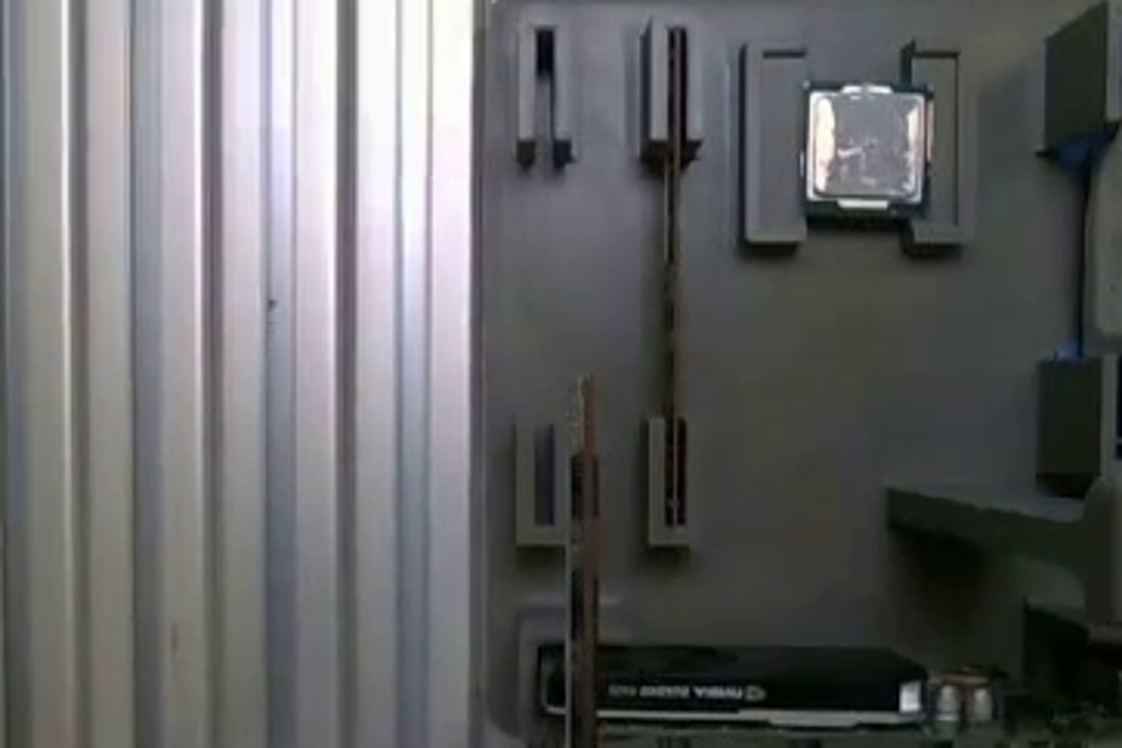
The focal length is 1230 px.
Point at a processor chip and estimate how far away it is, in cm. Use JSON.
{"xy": [867, 156], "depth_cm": 33.6}
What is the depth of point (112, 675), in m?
0.365
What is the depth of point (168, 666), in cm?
36.4
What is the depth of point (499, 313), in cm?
35.3
